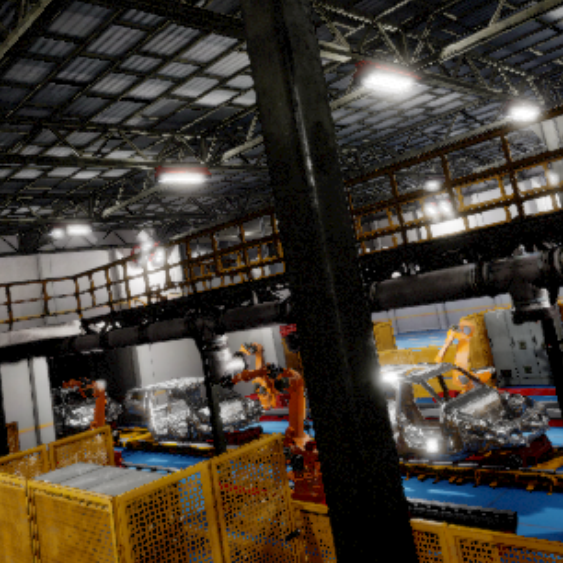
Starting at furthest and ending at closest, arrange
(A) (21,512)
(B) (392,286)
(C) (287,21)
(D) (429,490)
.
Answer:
(D) (429,490), (B) (392,286), (A) (21,512), (C) (287,21)

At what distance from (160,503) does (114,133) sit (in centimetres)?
1218

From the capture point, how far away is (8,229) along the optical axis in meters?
27.8

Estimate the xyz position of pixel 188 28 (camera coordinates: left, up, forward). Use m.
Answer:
(1.81, 4.97, 11.06)

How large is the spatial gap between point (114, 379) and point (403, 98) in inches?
632

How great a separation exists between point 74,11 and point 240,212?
18751mm

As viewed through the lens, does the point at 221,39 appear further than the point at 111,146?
No

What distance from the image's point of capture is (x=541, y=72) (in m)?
17.4

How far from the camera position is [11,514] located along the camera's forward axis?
7458 millimetres

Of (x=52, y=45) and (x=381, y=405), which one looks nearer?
(x=381, y=405)

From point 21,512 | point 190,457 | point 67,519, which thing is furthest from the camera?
point 190,457

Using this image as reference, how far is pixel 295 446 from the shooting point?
10.6 m

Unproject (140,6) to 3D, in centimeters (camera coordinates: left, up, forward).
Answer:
(195, 384, 785)

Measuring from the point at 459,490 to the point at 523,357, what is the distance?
8144 mm

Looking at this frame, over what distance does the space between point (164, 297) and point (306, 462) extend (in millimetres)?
21907

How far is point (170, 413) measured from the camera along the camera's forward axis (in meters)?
17.3

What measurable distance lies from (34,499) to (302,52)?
5.61 metres

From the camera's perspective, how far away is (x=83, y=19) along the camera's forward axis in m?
10.1

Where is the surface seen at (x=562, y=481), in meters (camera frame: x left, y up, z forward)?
(-4.47, -3.10, 9.62)

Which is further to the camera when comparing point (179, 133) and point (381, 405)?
point (179, 133)

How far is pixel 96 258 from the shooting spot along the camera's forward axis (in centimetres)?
3157

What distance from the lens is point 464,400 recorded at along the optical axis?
36.4 feet

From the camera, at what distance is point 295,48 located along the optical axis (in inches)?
173
